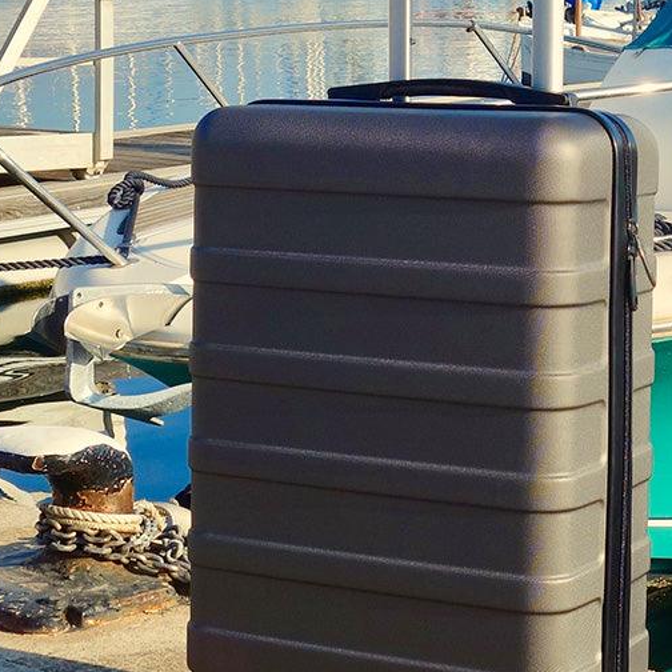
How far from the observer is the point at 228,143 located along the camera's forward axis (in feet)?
9.91

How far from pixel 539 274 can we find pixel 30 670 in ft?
4.88

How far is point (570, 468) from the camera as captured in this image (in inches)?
111

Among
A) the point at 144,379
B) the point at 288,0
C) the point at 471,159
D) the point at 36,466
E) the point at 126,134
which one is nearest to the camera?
the point at 471,159

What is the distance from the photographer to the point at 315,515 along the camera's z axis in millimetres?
3013

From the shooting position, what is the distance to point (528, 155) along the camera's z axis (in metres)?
2.75

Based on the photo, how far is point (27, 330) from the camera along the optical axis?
12.1 m

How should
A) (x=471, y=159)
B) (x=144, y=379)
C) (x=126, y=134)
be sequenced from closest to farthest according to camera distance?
(x=471, y=159)
(x=144, y=379)
(x=126, y=134)

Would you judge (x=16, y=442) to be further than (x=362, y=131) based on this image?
Yes

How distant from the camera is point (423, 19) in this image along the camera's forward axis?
679cm

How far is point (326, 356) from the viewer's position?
2.95 metres

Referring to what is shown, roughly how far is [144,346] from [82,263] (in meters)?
0.64

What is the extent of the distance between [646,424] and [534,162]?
0.53 metres

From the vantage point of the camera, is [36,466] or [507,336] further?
[36,466]

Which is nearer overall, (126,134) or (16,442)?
(16,442)

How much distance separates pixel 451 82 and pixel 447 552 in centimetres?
83

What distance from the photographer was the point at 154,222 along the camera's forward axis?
660cm

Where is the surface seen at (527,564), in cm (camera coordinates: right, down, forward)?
(30, 35, 285)

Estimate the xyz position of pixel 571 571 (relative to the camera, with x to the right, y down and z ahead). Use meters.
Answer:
(0.37, 0.37, 2.86)

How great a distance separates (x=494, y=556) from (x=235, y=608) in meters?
0.50

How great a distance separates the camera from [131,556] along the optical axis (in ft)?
13.7

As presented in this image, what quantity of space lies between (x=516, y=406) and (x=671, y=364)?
287 centimetres

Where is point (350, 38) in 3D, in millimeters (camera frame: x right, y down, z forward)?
(312, -6802, 41772)
